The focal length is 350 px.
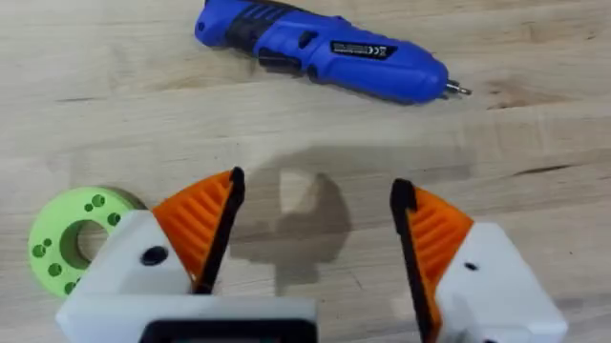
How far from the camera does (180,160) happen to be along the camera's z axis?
29.6cm

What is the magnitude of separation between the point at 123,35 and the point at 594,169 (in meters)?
0.427

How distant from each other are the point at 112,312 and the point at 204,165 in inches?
7.92

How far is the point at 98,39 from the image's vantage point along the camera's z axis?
30.2 centimetres

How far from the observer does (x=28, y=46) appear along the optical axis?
300mm

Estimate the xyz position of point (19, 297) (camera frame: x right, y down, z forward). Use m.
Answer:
(-0.235, 0.107, 0.283)

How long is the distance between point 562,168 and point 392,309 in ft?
0.633

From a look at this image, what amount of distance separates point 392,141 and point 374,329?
0.520 ft

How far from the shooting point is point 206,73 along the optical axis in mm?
303

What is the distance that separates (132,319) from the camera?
4.03 inches

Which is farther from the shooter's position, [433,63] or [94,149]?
[94,149]

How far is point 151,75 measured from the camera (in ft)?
0.988

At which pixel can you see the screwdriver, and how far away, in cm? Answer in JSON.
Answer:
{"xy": [320, 48], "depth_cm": 26.8}

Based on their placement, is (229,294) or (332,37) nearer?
(332,37)

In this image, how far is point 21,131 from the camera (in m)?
0.294

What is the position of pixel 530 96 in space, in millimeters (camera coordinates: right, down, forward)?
(196, -62, 310)

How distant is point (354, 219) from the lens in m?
0.296

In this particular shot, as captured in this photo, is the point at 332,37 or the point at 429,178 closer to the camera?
the point at 332,37
